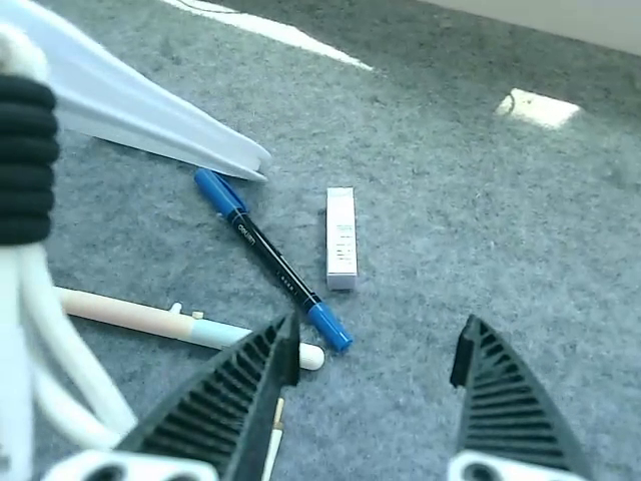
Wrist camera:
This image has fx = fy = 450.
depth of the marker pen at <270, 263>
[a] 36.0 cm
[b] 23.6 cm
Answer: b
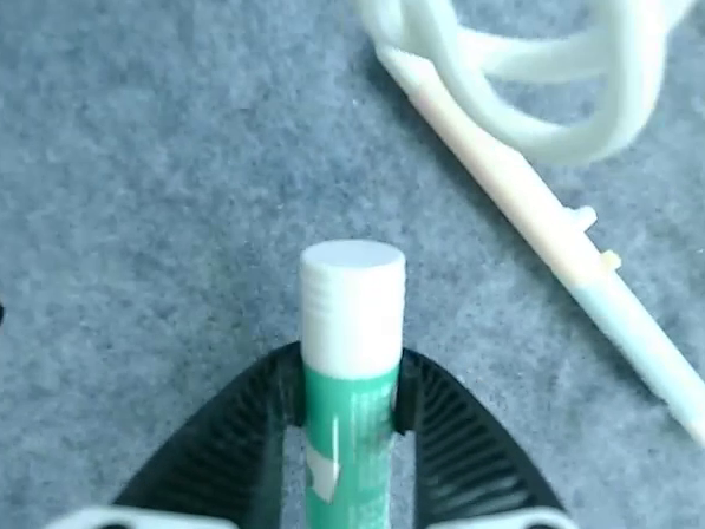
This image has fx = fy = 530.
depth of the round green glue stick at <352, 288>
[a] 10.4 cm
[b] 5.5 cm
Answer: a
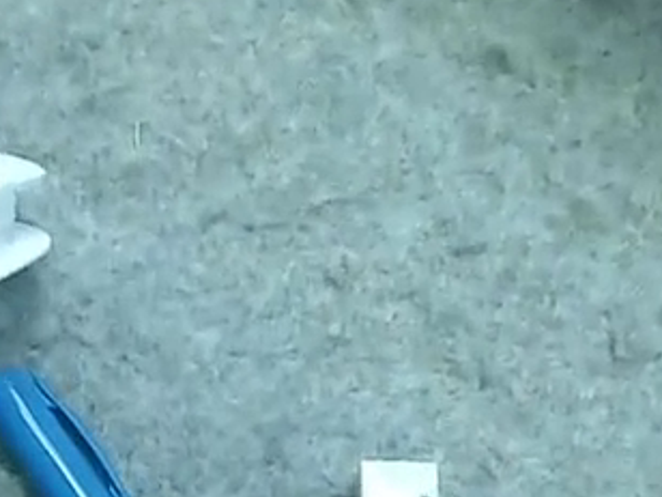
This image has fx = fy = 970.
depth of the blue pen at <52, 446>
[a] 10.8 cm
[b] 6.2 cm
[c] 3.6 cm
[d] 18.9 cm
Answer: d
